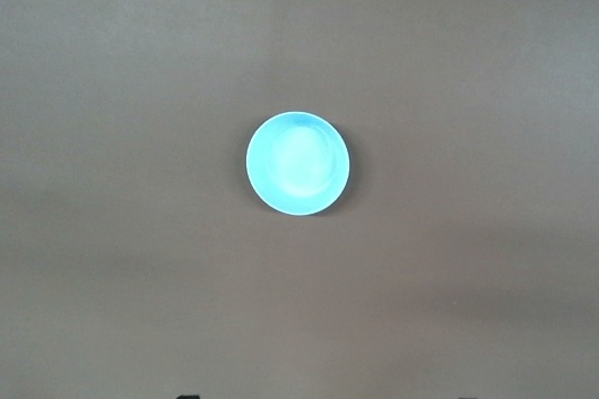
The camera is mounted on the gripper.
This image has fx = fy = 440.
### How wide should I open the fingers to get around the blue bowl? In inches, please.
4.7 in

